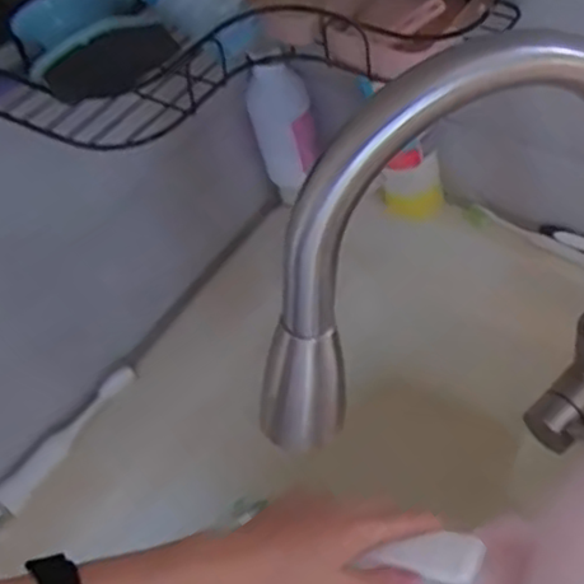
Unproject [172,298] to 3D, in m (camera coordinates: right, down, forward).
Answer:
(-0.114, 0.003, 0.803)

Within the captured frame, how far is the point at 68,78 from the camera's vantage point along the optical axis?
482 mm

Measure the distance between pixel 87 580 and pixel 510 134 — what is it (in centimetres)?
55.4

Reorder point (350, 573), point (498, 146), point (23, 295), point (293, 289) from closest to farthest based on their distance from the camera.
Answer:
point (293, 289)
point (350, 573)
point (23, 295)
point (498, 146)

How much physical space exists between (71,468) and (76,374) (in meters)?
0.079

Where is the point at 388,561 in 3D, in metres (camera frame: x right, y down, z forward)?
(0.067, 0.180, 0.545)

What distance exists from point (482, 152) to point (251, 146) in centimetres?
24.5

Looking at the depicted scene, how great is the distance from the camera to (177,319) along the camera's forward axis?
2.627 feet

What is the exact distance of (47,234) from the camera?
66.7 centimetres

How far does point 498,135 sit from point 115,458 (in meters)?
0.478

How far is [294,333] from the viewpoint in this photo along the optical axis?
440 millimetres

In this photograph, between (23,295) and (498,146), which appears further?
(498,146)

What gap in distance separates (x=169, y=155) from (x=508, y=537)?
440 mm

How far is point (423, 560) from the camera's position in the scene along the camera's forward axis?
0.538 metres

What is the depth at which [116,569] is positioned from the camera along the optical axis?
52.2cm

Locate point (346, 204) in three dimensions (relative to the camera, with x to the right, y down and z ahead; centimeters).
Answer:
(2.7, -4.3, 38.1)

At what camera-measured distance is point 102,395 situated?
2.482ft

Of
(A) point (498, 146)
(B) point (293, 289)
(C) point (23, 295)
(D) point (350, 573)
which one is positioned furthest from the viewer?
(A) point (498, 146)

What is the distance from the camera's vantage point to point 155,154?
0.723m

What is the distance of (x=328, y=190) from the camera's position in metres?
0.374

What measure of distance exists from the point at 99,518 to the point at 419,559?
308 mm

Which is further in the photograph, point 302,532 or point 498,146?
point 498,146
